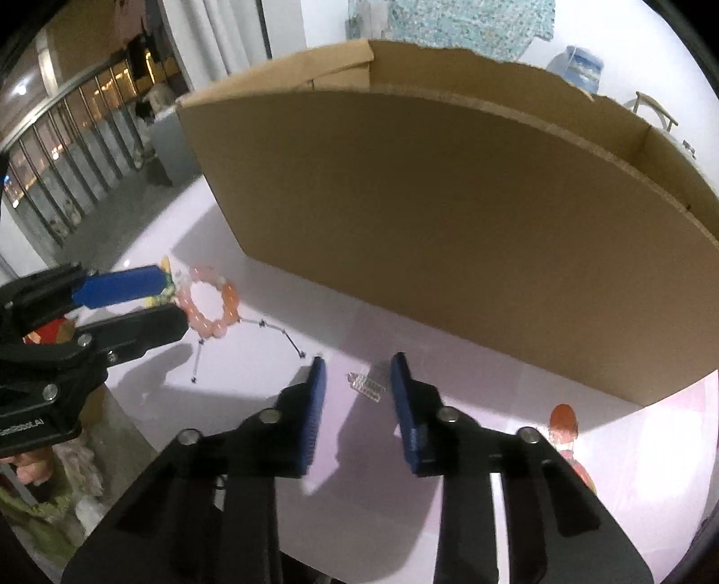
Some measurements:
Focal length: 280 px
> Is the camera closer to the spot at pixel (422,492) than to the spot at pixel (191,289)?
yes
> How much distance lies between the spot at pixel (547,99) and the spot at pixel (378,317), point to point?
0.244 metres
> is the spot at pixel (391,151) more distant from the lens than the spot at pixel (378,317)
no
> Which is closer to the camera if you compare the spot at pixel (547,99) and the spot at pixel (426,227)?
the spot at pixel (426,227)
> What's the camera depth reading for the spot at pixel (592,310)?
0.071 metres
